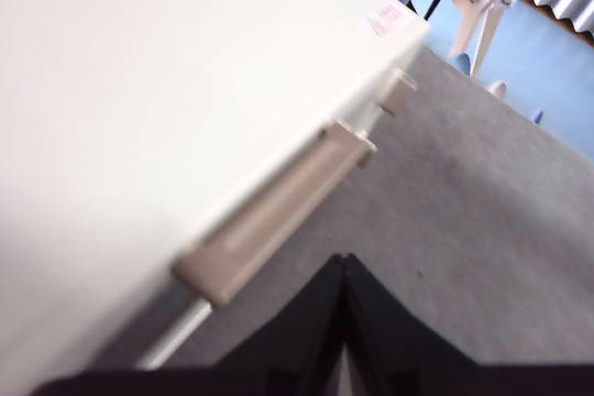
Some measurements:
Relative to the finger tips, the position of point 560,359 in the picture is lower.
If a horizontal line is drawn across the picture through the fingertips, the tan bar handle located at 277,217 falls above it.
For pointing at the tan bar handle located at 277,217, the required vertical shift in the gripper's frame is down.
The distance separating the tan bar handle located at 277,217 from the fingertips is 13.4 cm.
